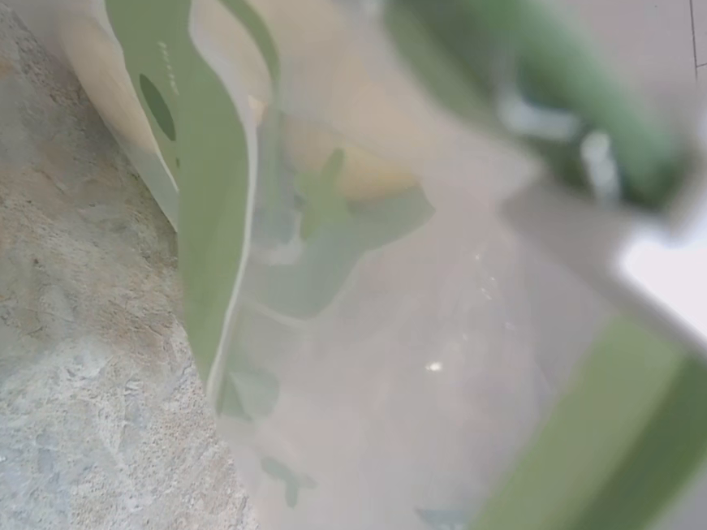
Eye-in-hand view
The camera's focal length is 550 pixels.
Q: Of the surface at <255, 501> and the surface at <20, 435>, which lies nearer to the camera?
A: The surface at <20, 435> is closest.
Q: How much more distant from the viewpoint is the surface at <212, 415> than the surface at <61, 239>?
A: That's about 4.0 centimetres.
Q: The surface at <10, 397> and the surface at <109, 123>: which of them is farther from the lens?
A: the surface at <109, 123>
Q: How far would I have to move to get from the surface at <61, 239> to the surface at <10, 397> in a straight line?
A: Best guess: 5.5 centimetres.
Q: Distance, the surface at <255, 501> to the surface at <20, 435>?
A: ~11.0 centimetres
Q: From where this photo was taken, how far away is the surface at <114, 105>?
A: Around 21.0 centimetres.
